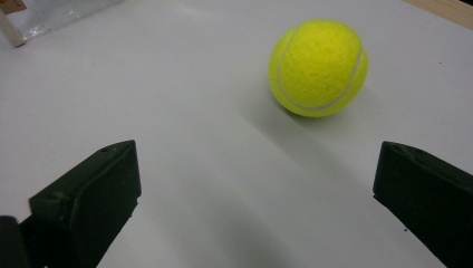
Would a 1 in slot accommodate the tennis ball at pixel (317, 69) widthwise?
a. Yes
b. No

b. No

